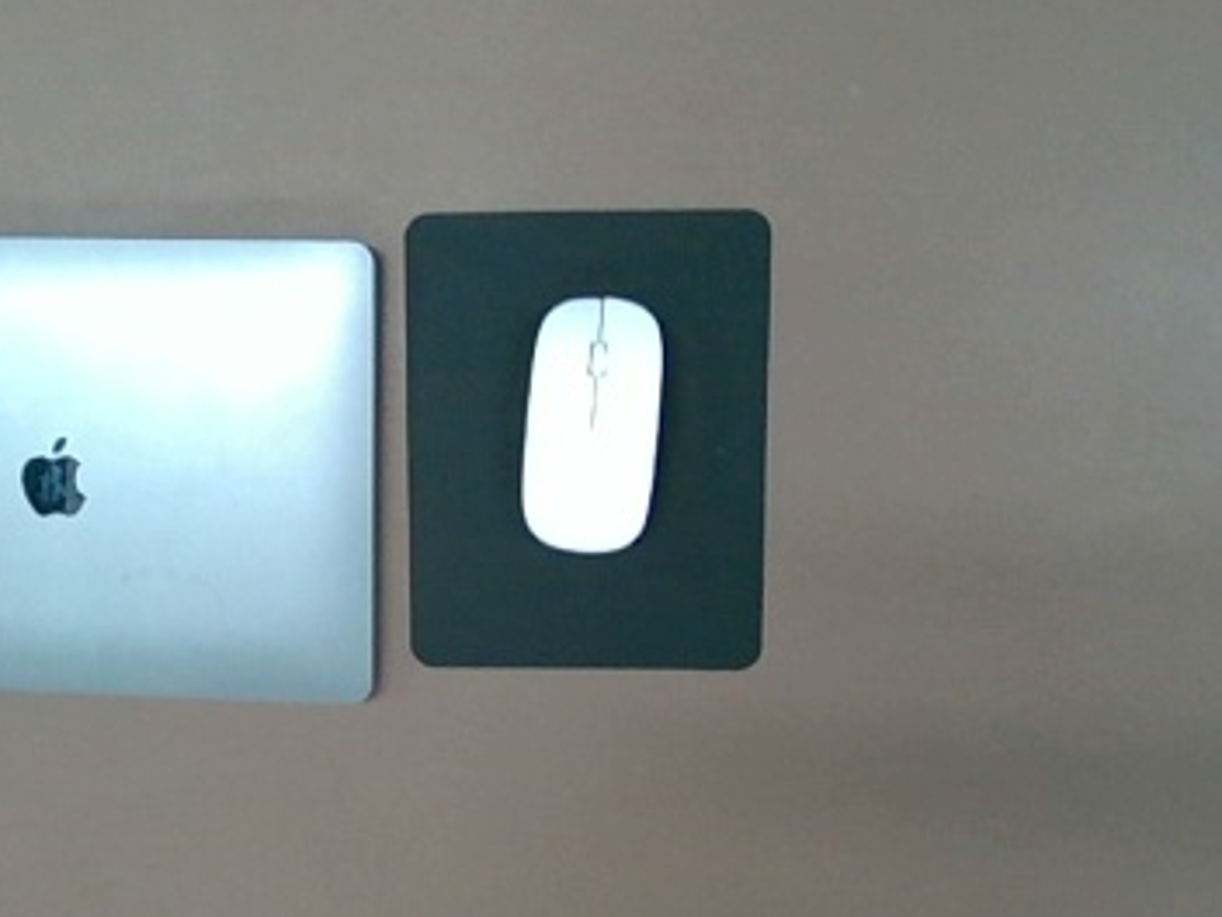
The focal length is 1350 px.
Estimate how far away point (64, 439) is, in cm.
62.7
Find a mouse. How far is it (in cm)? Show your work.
Location: (595, 362)
Opposite edges: (582, 554), (603, 298)
Size in the image = sqrt((603 - 582)^2 + (554 - 298)^2) = 257 px
True size: about 11.5 cm
Depth = focal length * true size / size in the image = 1350 * 11.5 / 257 = 60.4 cm
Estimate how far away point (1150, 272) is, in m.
0.59
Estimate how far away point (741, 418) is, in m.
0.61
